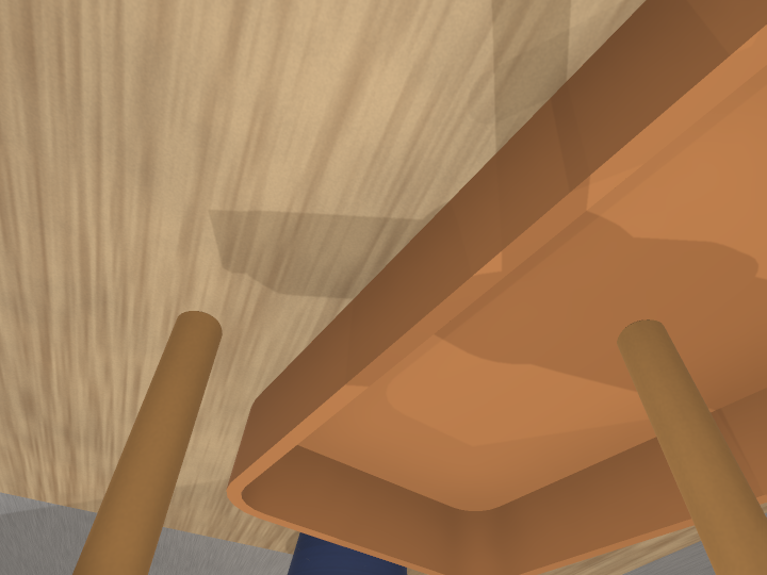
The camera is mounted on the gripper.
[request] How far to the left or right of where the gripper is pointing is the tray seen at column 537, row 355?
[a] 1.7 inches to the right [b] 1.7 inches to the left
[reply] a
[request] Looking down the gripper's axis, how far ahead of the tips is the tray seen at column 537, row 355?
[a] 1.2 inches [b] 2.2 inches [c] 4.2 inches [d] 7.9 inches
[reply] a
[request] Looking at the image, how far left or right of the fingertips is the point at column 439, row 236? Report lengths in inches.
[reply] 0.2 inches to the right.
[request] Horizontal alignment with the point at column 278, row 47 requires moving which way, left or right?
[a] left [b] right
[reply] a
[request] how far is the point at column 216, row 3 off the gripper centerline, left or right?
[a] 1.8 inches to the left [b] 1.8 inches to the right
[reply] a
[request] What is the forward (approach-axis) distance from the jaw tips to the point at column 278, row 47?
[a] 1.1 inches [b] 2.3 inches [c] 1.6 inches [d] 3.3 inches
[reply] c
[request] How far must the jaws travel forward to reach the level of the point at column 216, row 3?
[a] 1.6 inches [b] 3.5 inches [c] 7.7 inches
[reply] a
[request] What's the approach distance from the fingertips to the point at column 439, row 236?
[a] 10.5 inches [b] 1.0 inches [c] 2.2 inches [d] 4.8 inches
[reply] b
